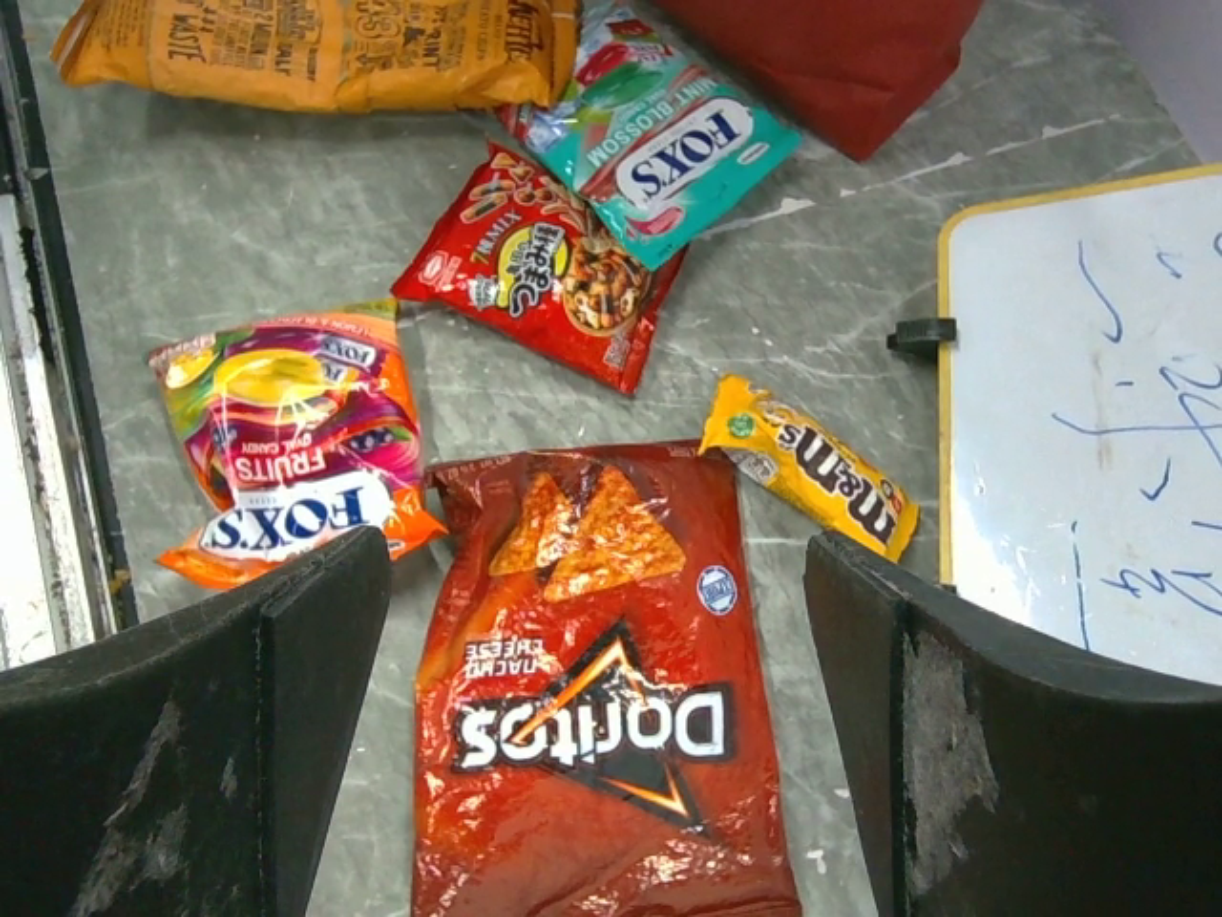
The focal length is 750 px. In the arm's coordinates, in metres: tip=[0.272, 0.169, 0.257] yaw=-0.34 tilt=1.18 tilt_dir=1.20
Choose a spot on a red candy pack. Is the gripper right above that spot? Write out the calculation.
Red candy pack: pixel (520, 256)
Spot straight below the gripper: (587, 620)
Gap right in the image ≈ -0.040 m
Gap up in the image ≈ 0.193 m
Image right, in the arm's axes = (cos(yaw), sin(yaw)) = (cos(-0.34), sin(-0.34)) = (0.943, -0.333)
Image up, in the arm's axes = (-sin(yaw), cos(yaw)) = (0.333, 0.943)
Move = gap right × image right + gap up × image up = -0.040 × (0.943, -0.333) + 0.193 × (0.333, 0.943) = (0.027, 0.195) m
New position = tip + move = (0.272, 0.169) + (0.027, 0.195) = (0.299, 0.364) m
Distance to move = √(0.027² + 0.195²) = 0.197 m
Lined up (within 0.02 m)? 0.197 ≥ 0.02, so no
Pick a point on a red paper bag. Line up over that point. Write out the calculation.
Red paper bag: pixel (850, 65)
Spot straight below the gripper: (587, 620)
Gap right in the image ≈ 0.141 m
Gap up in the image ≈ 0.300 m
Image right, in the arm's axes = (cos(yaw), sin(yaw)) = (cos(-0.34), sin(-0.34)) = (0.943, -0.333)
Image up, in the arm's axes = (-sin(yaw), cos(yaw)) = (0.333, 0.943)
Move = gap right × image right + gap up × image up = 0.141 × (0.943, -0.333) + 0.300 × (0.333, 0.943) = (0.233, 0.236) m
New position = tip + move = (0.272, 0.169) + (0.233, 0.236) = (0.505, 0.405) m
Distance to move = √(0.233² + 0.236²) = 0.332 m
Lined up before moving (within 0.02 m)? 0.332 ≥ 0.02, so no
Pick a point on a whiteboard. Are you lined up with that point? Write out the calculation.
Whiteboard: pixel (1079, 390)
Spot straight below the gripper: (587, 620)
Gap right in the image ≈ 0.247 m
Gap up in the image ≈ 0.113 m
Image right, in the arm's axes = (cos(yaw), sin(yaw)) = (cos(-0.34), sin(-0.34)) = (0.943, -0.333)
Image up, in the arm's axes = (-sin(yaw), cos(yaw)) = (0.333, 0.943)
Move = gap right × image right + gap up × image up = 0.247 × (0.943, -0.333) + 0.113 × (0.333, 0.943) = (0.271, 0.024) m
New position = tip + move = (0.272, 0.169) + (0.271, 0.024) = (0.543, 0.193) m
Distance to move = √(0.271² + 0.024²) = 0.272 m
Lined up (within 0.02 m)? 0.272 ≥ 0.02, so no
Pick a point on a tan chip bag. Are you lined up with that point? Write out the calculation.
Tan chip bag: pixel (294, 56)
Spot straight below the gripper: (587, 620)
Gap right in the image ≈ -0.174 m
Gap up in the image ≈ 0.314 m
Image right, in the arm's axes = (cos(yaw), sin(yaw)) = (cos(-0.34), sin(-0.34)) = (0.943, -0.333)
Image up, in the arm's axes = (-sin(yaw), cos(yaw)) = (0.333, 0.943)
Move = gap right × image right + gap up × image up = -0.174 × (0.943, -0.333) + 0.314 × (0.333, 0.943) = (-0.060, 0.354) m
New position = tip + move = (0.272, 0.169) + (-0.060, 0.354) = (0.212, 0.523) m
Distance to move = √((-0.060)² + 0.354²) = 0.359 m
Lined up (within 0.02 m)? 0.359 ≥ 0.02, so no
